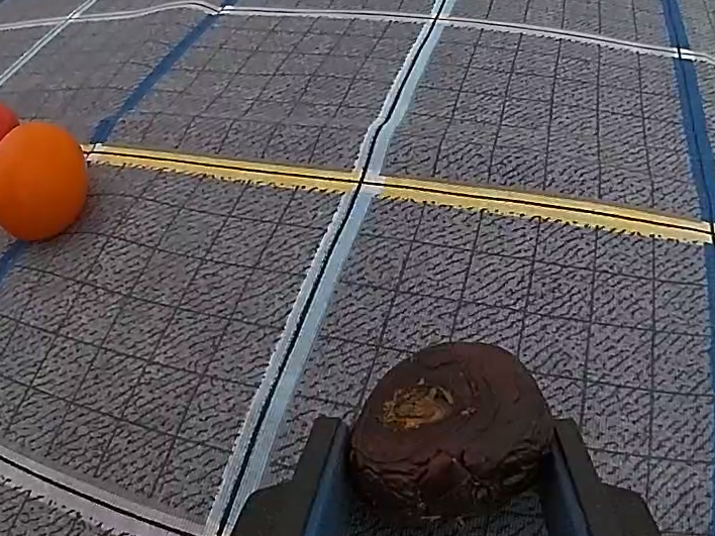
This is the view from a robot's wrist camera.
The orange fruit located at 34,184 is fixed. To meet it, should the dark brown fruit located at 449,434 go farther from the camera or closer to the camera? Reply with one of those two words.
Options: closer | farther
farther

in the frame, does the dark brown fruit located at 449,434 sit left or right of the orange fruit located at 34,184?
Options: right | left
right

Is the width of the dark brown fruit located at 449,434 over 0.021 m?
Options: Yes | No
Yes

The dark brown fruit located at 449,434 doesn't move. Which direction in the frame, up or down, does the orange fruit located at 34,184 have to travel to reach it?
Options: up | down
down

